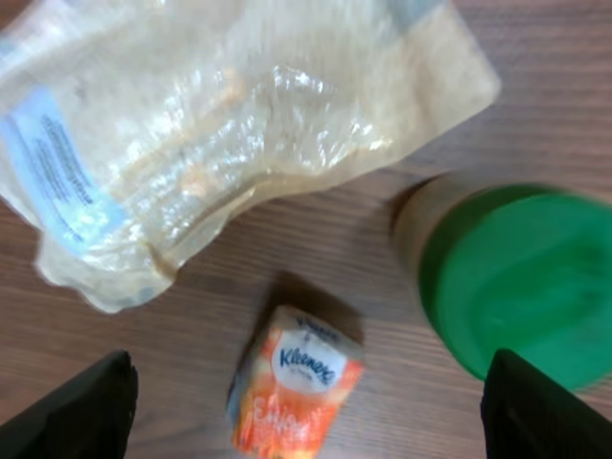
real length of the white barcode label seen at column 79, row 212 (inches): 2.9
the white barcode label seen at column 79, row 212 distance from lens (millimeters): 186
